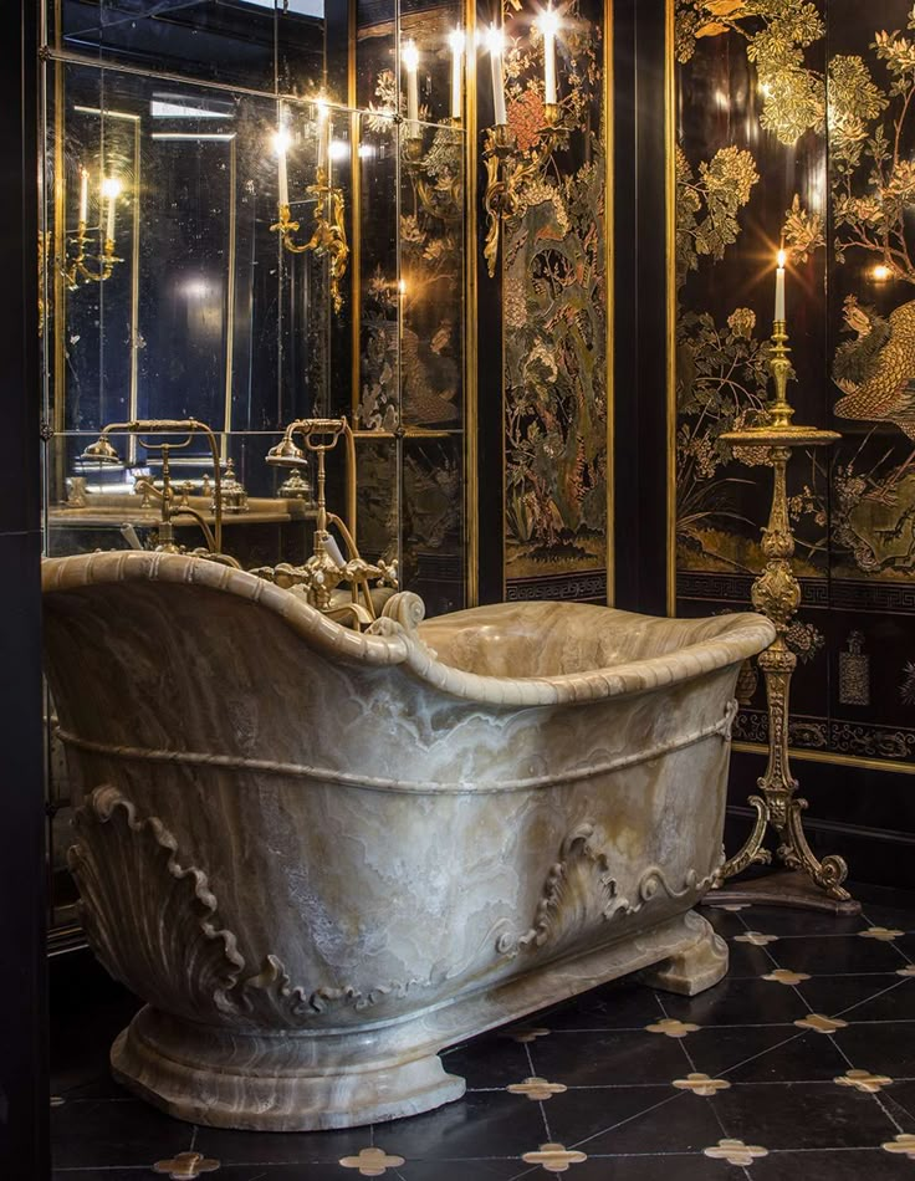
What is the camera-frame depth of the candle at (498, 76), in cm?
364.5
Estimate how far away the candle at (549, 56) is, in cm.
384.2
